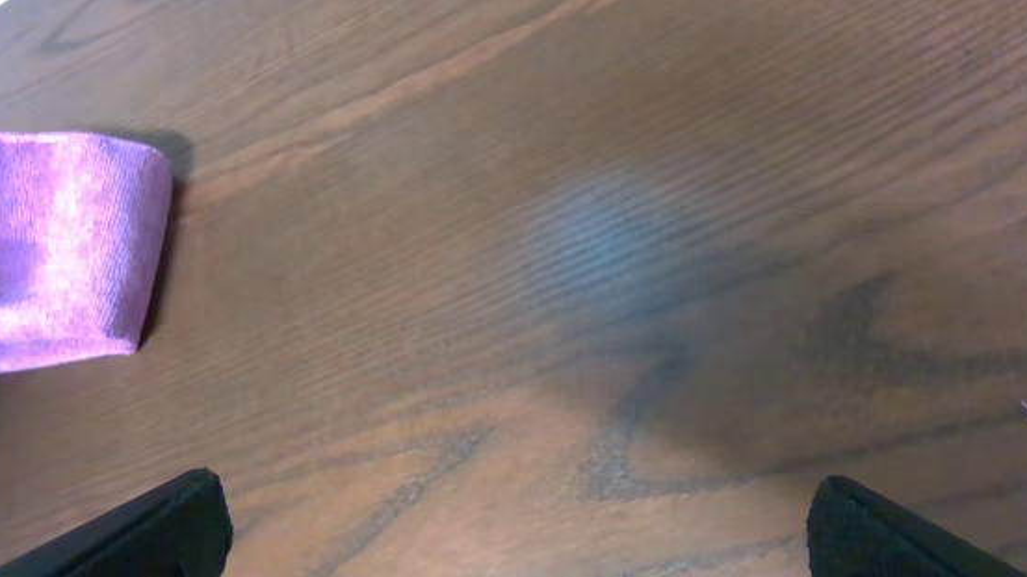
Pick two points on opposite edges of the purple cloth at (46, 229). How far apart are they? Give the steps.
Actual span: about 12.7 cm
Endpoints: (46, 134), (46, 364)
Span in pixels = 364 - 134 = 230 px
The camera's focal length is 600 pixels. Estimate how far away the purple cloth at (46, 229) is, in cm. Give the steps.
Distance = focal length * actual span / span in pixels = 600 * 12.7 / 230 = 33.1 cm
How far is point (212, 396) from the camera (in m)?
0.294
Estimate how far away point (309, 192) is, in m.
0.321
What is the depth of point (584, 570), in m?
0.211
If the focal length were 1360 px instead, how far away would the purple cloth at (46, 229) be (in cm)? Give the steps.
Distance = focal length * actual span / span in pixels = 1360 * 12.7 / 230 = 75.1 cm
